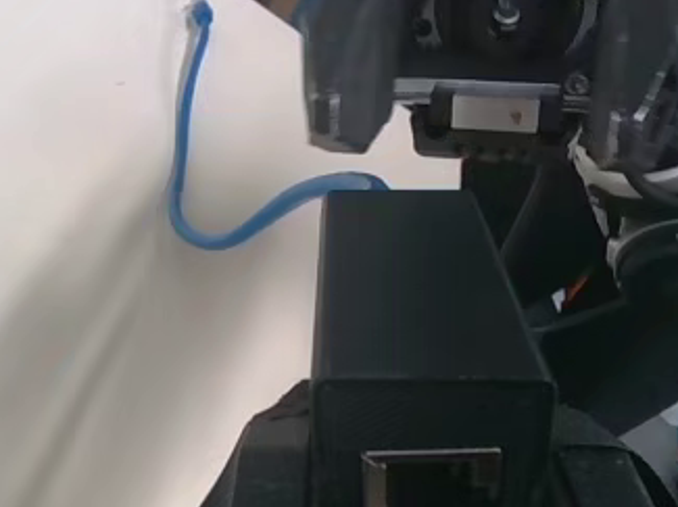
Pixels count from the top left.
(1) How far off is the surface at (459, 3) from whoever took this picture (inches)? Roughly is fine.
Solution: 7
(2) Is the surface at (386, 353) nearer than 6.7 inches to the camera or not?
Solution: yes
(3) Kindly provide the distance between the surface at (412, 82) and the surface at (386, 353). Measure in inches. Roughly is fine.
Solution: 5
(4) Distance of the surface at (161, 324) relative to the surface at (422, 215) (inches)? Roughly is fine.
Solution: 8
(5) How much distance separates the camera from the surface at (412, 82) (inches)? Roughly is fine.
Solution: 7
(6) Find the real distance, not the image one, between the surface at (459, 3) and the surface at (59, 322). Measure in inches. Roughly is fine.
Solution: 6
